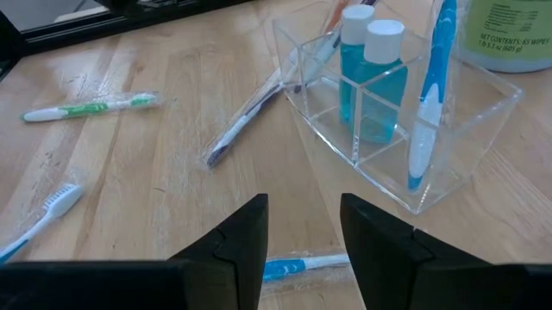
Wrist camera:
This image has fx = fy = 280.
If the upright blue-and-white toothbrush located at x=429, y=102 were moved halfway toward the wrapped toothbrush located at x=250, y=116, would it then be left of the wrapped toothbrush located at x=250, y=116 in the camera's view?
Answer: no
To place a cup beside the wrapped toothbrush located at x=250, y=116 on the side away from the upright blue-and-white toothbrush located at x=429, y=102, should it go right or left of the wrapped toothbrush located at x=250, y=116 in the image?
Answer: left
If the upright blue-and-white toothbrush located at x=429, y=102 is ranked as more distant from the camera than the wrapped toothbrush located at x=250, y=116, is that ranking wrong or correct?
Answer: wrong
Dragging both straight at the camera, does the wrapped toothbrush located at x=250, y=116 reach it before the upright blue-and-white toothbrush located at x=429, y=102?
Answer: no
